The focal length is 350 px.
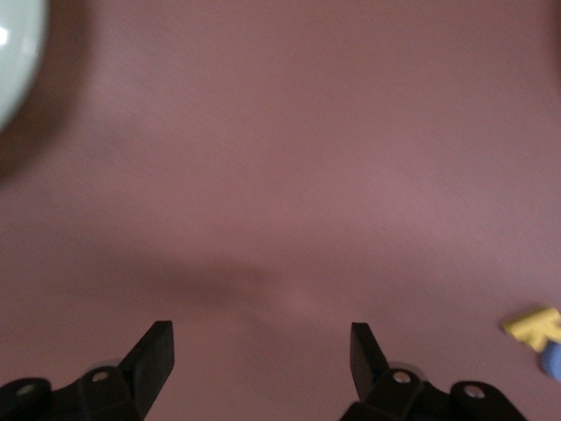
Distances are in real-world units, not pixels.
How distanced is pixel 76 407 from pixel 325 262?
14.4 cm

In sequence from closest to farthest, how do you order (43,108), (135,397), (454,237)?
(135,397)
(43,108)
(454,237)

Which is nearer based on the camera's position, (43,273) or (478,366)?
(43,273)

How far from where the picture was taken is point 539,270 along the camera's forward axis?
22.6 centimetres

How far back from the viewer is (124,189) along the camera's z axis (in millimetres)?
199

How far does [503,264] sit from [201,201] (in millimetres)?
196

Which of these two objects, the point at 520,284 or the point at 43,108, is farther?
the point at 520,284

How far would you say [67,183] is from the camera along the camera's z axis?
0.196 m

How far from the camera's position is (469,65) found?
20.8cm

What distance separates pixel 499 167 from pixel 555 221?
54 millimetres

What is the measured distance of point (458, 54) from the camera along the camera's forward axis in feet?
0.678

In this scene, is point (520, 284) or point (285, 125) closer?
point (285, 125)

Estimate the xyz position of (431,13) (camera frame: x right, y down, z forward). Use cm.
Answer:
(8.9, -11.5, 20.3)

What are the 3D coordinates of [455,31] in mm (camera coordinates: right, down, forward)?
(104, -106, 205)

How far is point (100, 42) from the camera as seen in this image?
190 millimetres

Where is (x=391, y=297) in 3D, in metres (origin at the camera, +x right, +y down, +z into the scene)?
(0.070, 0.055, 0.219)

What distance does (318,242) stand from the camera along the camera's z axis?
212 mm

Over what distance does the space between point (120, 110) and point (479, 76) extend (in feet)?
0.695

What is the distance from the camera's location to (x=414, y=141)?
210 mm

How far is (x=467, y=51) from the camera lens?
0.207 m

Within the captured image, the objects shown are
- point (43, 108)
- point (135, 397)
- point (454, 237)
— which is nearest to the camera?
point (135, 397)

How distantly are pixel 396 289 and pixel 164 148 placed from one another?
0.164 meters

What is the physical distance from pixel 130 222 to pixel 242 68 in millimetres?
109
